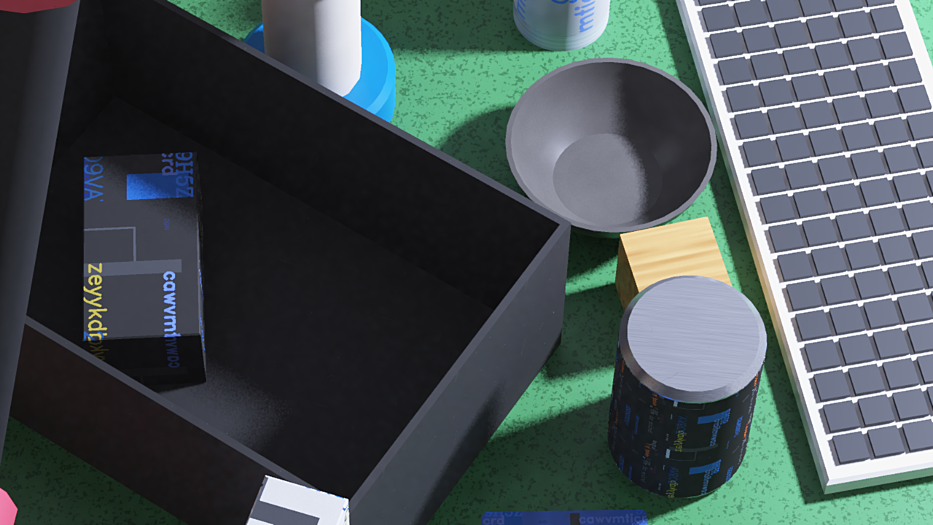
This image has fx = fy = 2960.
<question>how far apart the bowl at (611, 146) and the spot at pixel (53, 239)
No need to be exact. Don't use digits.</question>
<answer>Thirty-one centimetres.</answer>
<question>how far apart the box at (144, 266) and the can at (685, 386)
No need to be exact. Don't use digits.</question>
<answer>Thirty centimetres.</answer>
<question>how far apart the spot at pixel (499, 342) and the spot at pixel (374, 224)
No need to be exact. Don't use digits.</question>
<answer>Fifteen centimetres.</answer>
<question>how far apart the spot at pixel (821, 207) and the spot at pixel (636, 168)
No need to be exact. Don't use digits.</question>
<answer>Eleven centimetres.</answer>
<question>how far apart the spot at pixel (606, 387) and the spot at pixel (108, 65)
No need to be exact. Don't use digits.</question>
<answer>Thirty-three centimetres.</answer>
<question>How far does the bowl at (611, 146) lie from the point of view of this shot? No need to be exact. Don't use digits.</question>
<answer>One hundred sixty-six centimetres.</answer>
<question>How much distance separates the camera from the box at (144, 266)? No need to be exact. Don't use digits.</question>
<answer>One hundred fifty-six centimetres.</answer>
